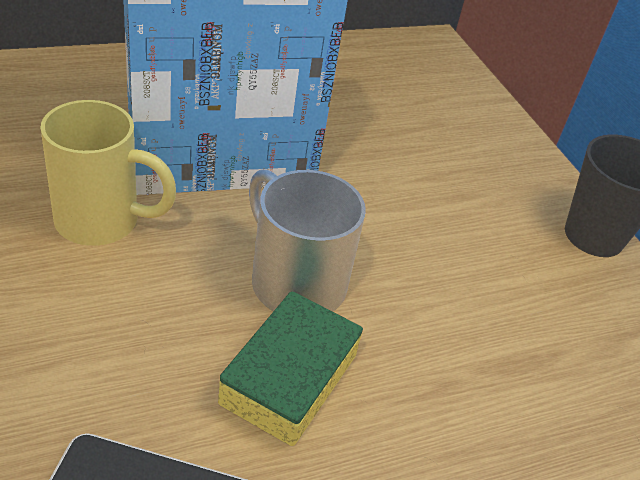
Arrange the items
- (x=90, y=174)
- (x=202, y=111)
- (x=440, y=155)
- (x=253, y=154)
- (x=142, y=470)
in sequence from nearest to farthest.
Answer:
(x=142, y=470) → (x=90, y=174) → (x=202, y=111) → (x=253, y=154) → (x=440, y=155)

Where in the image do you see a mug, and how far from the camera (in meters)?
[97,176], 0.580 meters

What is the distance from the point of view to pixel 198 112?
2.073 ft

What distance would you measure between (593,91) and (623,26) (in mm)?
109

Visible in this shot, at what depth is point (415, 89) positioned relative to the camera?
34.02 inches

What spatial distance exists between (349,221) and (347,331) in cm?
9.4

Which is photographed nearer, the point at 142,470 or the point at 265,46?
the point at 142,470

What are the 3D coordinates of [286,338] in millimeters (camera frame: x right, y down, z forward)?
(-23, 69, 542)

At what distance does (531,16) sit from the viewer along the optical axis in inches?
114.53

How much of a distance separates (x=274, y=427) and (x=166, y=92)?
0.276 meters

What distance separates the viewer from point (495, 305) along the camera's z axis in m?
0.640

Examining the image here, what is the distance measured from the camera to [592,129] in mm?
1172

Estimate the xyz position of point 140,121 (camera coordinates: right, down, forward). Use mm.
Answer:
(-145, -96, 624)

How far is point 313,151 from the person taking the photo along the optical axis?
69.1 centimetres

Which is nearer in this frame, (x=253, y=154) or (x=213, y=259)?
(x=213, y=259)

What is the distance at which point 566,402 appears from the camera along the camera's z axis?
57.7 cm

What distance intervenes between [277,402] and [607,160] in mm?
392

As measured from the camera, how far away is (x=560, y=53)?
272.9 cm
